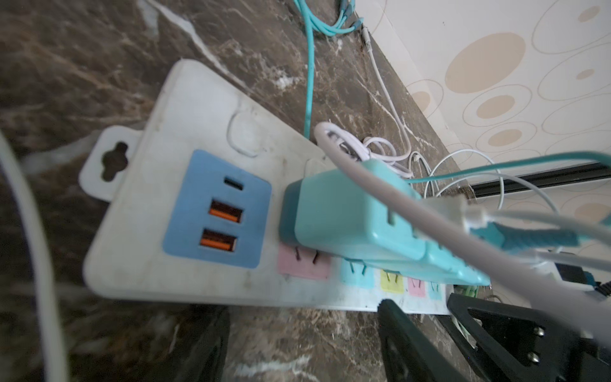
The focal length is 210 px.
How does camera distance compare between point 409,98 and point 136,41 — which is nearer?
point 136,41

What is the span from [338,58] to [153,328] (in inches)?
9.46

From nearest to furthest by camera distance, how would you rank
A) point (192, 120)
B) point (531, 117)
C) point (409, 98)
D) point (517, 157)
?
point (192, 120)
point (409, 98)
point (531, 117)
point (517, 157)

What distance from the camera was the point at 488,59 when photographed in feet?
1.150

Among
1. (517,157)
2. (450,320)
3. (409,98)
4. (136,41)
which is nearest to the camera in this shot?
(136,41)

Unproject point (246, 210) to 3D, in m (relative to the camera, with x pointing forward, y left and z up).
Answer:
(0.078, 0.021, -0.007)

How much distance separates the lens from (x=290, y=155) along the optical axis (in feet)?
0.319

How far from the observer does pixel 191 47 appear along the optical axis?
0.112 meters

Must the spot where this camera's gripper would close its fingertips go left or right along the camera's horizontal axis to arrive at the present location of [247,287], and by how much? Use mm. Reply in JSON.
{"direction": "left", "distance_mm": 19}

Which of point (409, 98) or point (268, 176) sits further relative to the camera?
point (409, 98)

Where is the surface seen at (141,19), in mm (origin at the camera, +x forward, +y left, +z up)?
(98, 74, 74)

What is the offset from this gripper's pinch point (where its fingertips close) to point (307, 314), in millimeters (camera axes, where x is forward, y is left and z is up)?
(37, -4, -20)

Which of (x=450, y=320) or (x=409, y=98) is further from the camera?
(x=409, y=98)

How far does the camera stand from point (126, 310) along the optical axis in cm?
7.7

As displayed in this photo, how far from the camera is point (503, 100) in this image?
1.347 ft

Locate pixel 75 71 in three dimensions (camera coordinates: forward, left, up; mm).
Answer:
(79, 85, 42)

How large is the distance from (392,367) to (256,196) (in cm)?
8.0

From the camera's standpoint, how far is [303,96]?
16.8 cm

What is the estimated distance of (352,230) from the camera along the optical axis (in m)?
0.065

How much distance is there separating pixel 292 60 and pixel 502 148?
0.610m

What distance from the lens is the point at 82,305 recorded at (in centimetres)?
7.0

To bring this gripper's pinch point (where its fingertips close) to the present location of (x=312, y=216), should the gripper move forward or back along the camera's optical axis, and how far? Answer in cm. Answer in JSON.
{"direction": "back", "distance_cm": 1.8}

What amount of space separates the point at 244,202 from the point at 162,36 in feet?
0.298

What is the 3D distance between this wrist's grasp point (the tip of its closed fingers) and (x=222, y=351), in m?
0.034

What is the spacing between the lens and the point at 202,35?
118mm

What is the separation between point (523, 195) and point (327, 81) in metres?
0.738

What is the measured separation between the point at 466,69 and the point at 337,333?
0.447 metres
